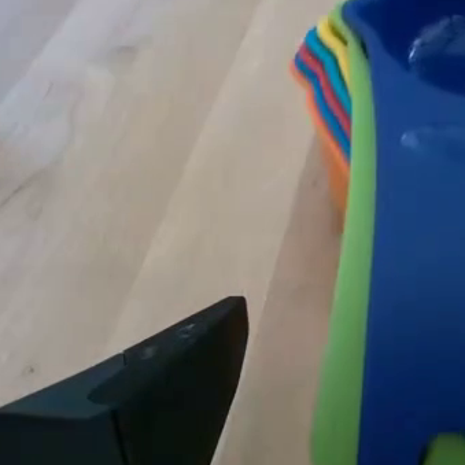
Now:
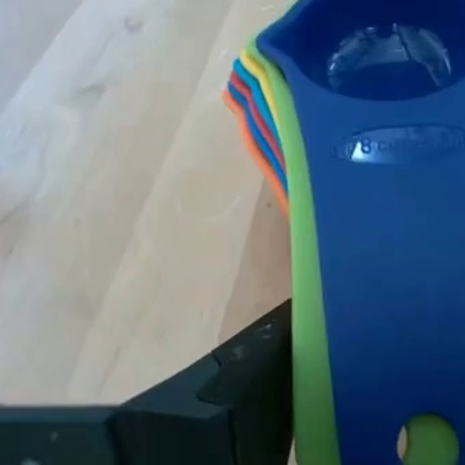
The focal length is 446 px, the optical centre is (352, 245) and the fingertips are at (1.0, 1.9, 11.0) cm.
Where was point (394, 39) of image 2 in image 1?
out of view
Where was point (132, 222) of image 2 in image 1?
[168, 192]
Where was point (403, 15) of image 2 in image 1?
out of view
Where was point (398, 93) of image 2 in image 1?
out of view
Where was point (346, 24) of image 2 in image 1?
[435, 8]
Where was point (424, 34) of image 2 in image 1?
out of view
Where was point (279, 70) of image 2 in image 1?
[361, 46]
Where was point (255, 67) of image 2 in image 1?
[335, 40]
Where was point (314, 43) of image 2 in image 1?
[400, 23]
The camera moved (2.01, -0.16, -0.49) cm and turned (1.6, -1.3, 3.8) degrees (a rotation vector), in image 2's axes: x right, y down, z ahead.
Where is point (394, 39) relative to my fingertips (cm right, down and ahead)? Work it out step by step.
Same point in image 1: out of view, so can't triangulate
Depth by eye ≈ 11.2 cm
Right of the camera = (x − centre x) × depth / focal length = (394 − 352) × 11.2 / 446 = 1.1 cm
Down from the camera = (y − centre y) × depth / focal length = (39 − 245) × 11.2 / 446 = -5.2 cm
Offset = (right, down, depth) − fingertips = (1.1, -5.2, 11.2) − (1.0, 1.9, 11.0) = (0.1, -7.1, 0.2) cm
Is that point where the fingertips would close? no
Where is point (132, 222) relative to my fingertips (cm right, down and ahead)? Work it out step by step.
Same point in image 1: (168, 192)
Lens distortion: small
Without the rotation = (168, 192) rotated by (-1.6, 1.3, -3.8) degrees = (178, 217)
Shift in x = 178 − 132 = 46 px
Pixels from centre = 178 − 352 = -174 px
Depth = (focal length × move right − pixels from centre × move ahead) / shift = (446 × 2.01 − (-174) × (-0.49)) / 46 = (896.46 − 85.26) / 46 = 811.2 / 46 = 17.6 cm
Right of the camera = (x − centre x) × depth / focal length = (132 − 352) × 17.6 / 446 = -8.7 cm
Down from the camera = (y − centre y) × depth / focal length = (222 − 245) × 17.6 / 446 = -0.9 cm
Offset = (right, down, depth) − fingertips = (-8.7, -0.9, 17.6) − (1.0, 1.9, 11.0) = (-9.7, -2.8, 6.6) cm
Is that point where the fingertips would close? no
